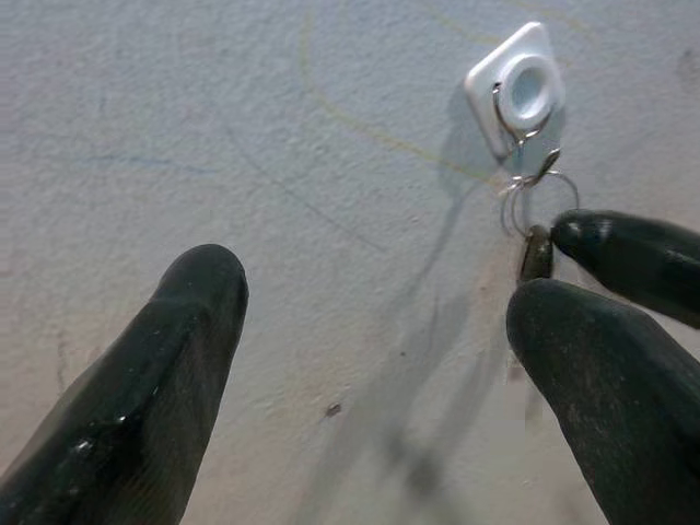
The depth of the spot at pixel (x=382, y=376) minus the depth of the spot at pixel (x=323, y=109) comes out to 4.4 cm.
A string stretched from the spot at pixel (x=382, y=376) to the spot at pixel (x=383, y=129) would measure 11.4 cm.
From the viewpoint of this photo, the spot at pixel (x=130, y=89) is 14.2 cm away.
Of the spot at pixel (x=383, y=129) and the spot at pixel (x=605, y=356), the one sitting further away is the spot at pixel (x=383, y=129).
From the viewpoint of this photo, the spot at pixel (x=514, y=49) is 18.9 cm away.
As far as I can tell, the spot at pixel (x=435, y=135) is 19.1 cm from the camera.
